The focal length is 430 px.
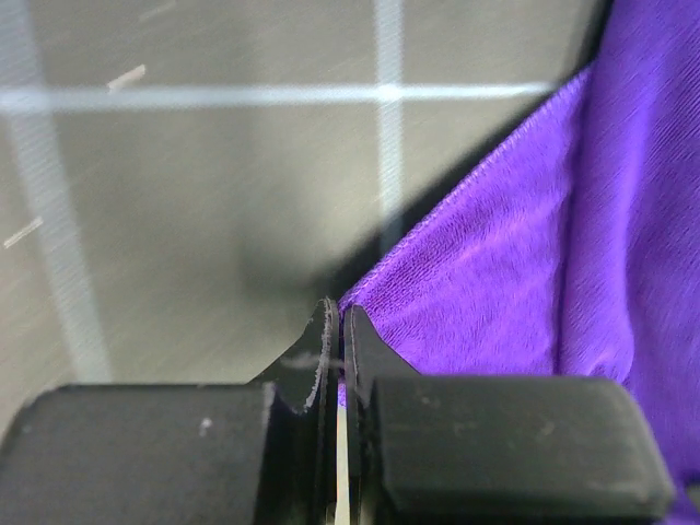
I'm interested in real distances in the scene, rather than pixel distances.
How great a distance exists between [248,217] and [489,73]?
10.1 centimetres

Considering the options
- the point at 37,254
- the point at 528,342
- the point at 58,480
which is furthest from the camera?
the point at 528,342

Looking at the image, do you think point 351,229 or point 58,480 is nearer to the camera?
point 58,480

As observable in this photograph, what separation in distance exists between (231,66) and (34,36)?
0.048 meters

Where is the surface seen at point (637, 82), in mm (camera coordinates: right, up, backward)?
(113, 72, -167)

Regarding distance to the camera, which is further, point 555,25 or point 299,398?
point 555,25

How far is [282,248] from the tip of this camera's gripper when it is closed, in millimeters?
31

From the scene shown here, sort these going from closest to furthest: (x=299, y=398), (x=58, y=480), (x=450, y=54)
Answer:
1. (x=58, y=480)
2. (x=299, y=398)
3. (x=450, y=54)

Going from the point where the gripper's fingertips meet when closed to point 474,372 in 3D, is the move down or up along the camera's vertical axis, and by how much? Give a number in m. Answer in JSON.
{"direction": "down", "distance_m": 0.028}

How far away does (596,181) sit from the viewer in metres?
0.176

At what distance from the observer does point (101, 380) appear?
0.447 ft

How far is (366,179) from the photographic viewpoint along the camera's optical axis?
15.0 cm

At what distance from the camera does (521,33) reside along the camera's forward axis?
15.5 centimetres

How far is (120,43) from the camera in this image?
0.374ft

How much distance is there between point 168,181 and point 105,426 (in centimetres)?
10.9

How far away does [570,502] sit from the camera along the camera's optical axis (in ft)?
0.095

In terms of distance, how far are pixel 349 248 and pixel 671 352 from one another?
0.179 m

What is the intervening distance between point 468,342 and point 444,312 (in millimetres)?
20

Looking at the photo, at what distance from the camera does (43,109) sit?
112mm

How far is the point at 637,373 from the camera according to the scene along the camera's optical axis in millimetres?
223

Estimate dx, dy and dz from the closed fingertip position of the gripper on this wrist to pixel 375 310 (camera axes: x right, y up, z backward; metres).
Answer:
(0.012, 0.002, -0.009)

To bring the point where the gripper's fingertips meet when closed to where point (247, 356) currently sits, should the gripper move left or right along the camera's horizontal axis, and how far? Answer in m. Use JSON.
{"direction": "left", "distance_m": 0.033}

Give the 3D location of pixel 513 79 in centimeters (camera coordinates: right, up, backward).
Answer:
(6.1, 6.9, -15.9)

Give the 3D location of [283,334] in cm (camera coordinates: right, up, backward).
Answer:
(-2.4, -2.5, -15.5)

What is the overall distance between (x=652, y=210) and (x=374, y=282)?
0.132 m

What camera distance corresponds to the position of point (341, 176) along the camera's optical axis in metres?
0.146

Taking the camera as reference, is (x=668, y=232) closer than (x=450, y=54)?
No
